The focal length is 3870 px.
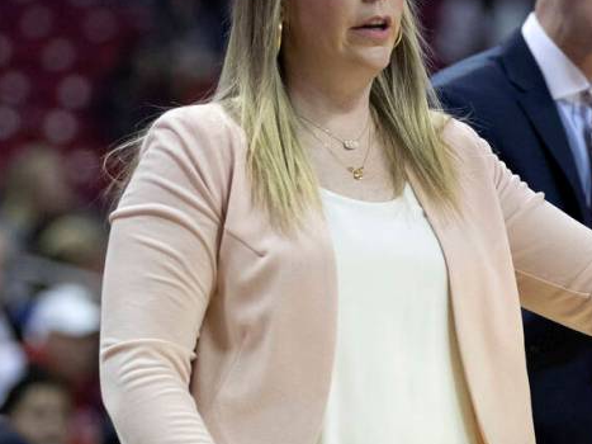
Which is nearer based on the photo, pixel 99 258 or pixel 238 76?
pixel 238 76

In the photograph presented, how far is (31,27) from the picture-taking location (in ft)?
81.6

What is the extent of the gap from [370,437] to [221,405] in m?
0.18

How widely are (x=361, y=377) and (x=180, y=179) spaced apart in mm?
319

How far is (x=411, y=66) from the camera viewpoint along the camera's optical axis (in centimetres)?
522

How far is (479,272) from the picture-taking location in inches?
191

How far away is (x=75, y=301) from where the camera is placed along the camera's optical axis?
15471 mm

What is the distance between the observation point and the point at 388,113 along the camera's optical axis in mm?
5132

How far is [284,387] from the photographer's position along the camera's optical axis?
4486mm

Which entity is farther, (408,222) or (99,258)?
(99,258)

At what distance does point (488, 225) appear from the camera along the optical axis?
16.5 ft

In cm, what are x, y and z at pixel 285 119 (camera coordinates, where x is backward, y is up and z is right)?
(-482, 13, -1)

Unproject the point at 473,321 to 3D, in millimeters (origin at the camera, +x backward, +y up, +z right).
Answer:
(-4768, -123, 219)

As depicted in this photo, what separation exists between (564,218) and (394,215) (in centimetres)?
61

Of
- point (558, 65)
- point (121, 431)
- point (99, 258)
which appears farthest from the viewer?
point (99, 258)

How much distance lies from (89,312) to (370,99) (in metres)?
10.3

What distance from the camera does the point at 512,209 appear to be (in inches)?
209

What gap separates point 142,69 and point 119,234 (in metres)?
18.5

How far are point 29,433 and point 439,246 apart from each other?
7825 mm

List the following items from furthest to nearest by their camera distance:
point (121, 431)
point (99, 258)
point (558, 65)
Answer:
point (99, 258) → point (558, 65) → point (121, 431)

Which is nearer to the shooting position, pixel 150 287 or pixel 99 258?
pixel 150 287

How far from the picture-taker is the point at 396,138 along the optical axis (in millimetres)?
5077

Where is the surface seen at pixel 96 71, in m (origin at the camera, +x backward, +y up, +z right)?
(-24.41, 0.94, -1.25)
